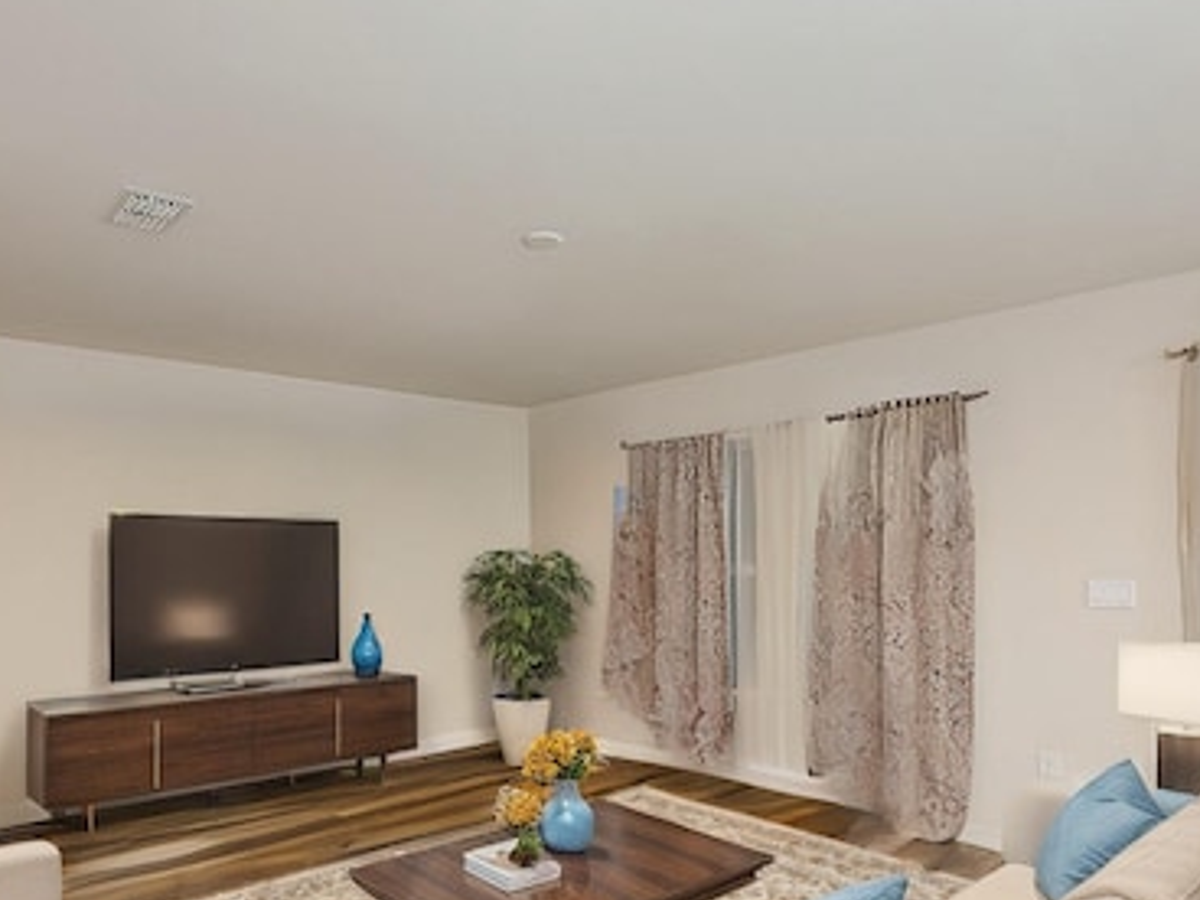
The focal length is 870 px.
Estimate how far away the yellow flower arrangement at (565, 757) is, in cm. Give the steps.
Edges: (523, 757), (600, 757)
Actual span ~ 25.5 cm
Apparent span = 600 - 523 = 77 px
Distance = focal length * actual span / apparent span = 870 * 25.5 / 77 = 288.1 cm
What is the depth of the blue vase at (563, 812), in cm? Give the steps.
Edges: (567, 779), (567, 854)
Actual span ~ 25.0 cm
Apparent span = 854 - 779 = 75 px
Distance = focal length * actual span / apparent span = 870 * 25.0 / 75 = 290.0 cm
